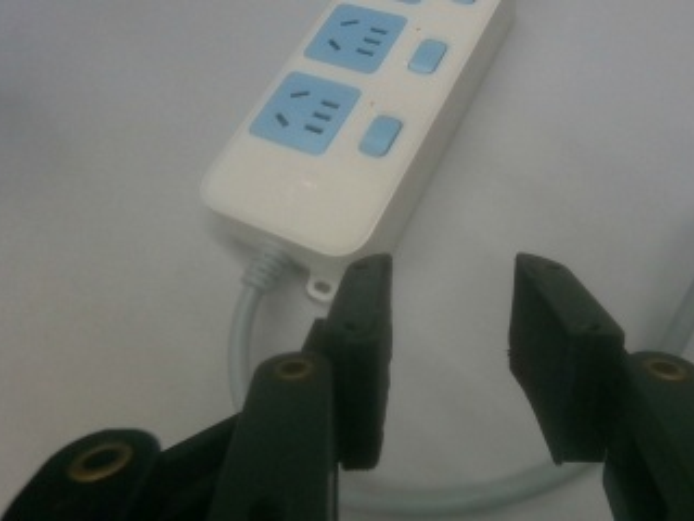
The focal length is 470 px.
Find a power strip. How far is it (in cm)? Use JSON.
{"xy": [322, 170], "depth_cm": 16.9}
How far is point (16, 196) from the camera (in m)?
0.21
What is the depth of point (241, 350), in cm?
16.0
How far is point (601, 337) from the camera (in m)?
0.07
